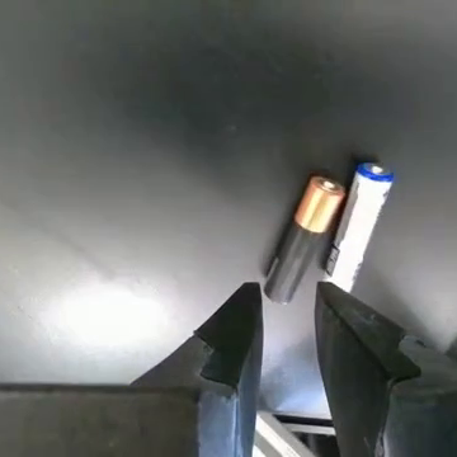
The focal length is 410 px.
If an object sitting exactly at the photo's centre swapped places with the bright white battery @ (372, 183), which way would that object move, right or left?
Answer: right
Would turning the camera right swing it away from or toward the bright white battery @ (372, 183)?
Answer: toward
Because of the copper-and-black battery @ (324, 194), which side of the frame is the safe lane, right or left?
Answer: left
